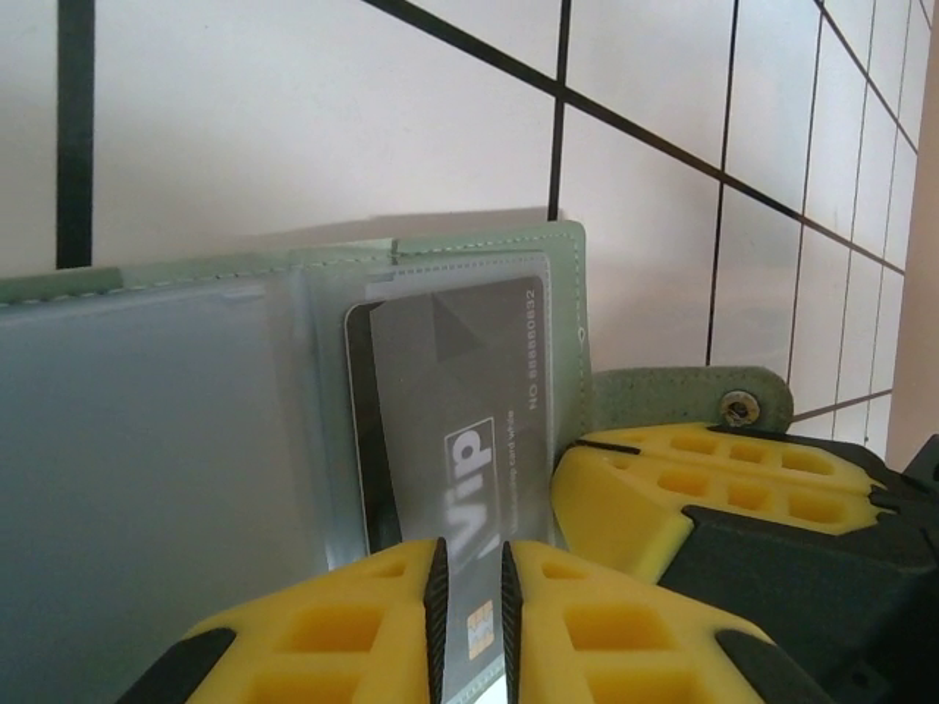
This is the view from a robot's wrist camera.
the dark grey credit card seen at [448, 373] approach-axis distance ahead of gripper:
30 millimeters
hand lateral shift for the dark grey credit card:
5 millimeters left
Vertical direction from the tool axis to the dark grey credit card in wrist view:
up
